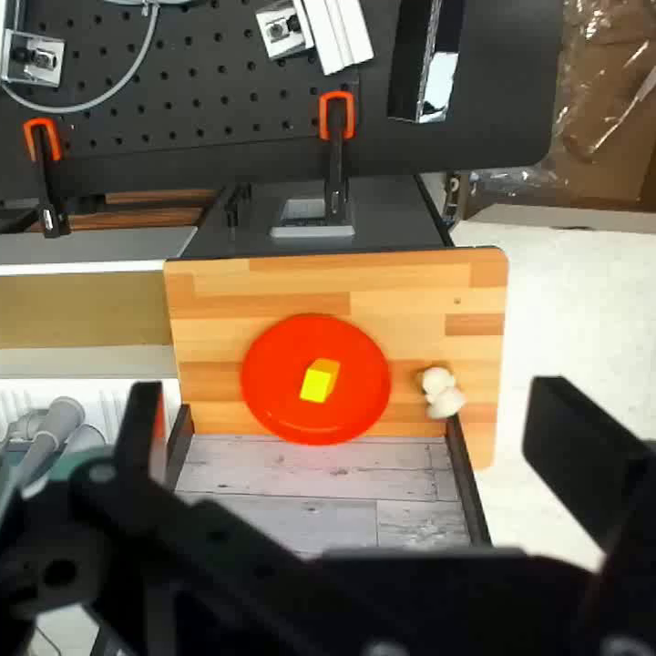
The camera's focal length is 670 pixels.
In this image, is the red plate narrower than 97 mm? Answer yes or no.
Answer: No.
Please compute the straight-line distance between the red plate at (276, 378) and the yellow block at (320, 379).
Answer: The real-world distance between the red plate and the yellow block is approximately 63 mm.
